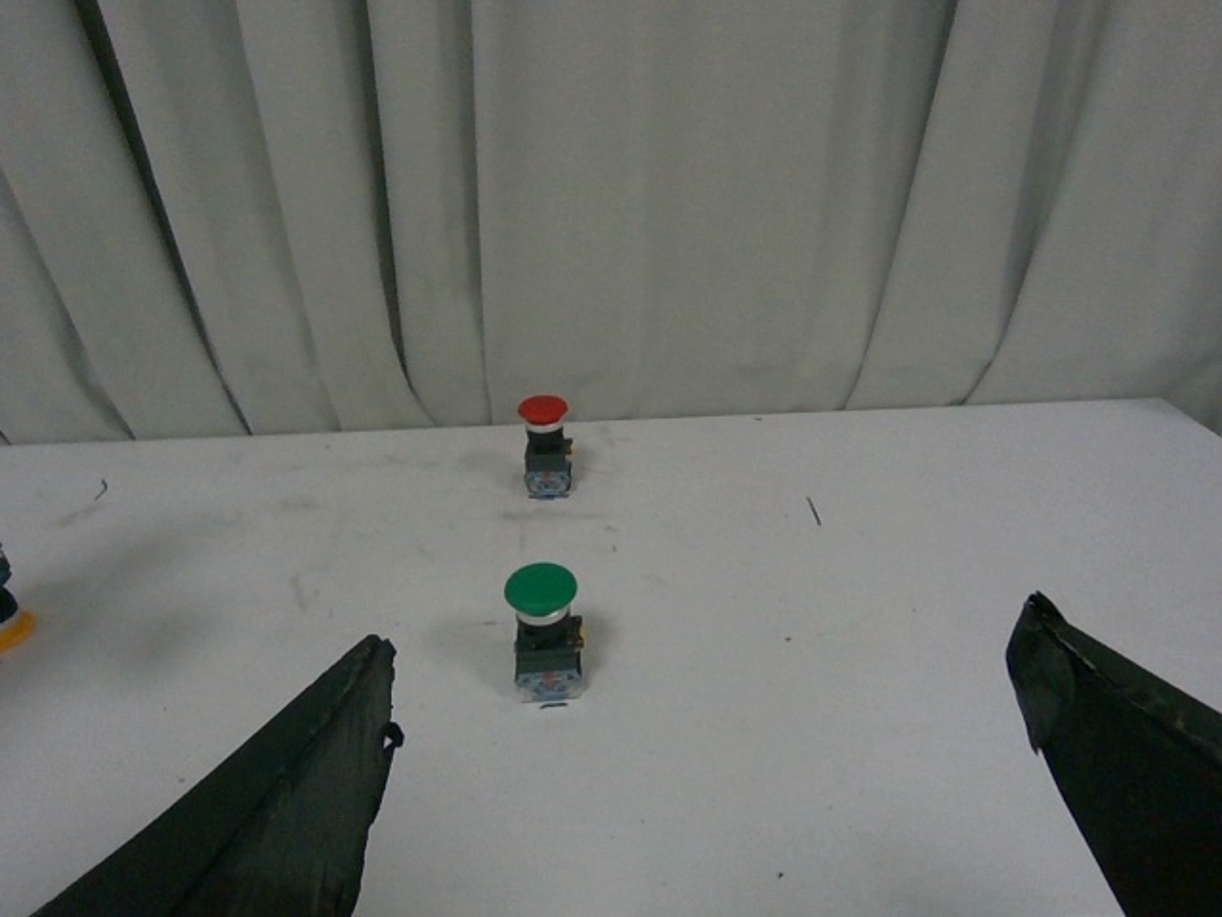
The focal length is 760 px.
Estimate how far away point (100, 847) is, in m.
0.361
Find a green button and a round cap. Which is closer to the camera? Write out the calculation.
Green button: at (541, 591), depth ≈ 39.4 cm
Round cap: at (541, 409), depth ≈ 58.0 cm
Comparison: 39.4 < 58.0
Closer: green button
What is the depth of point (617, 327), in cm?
65.5
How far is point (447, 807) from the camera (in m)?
0.374
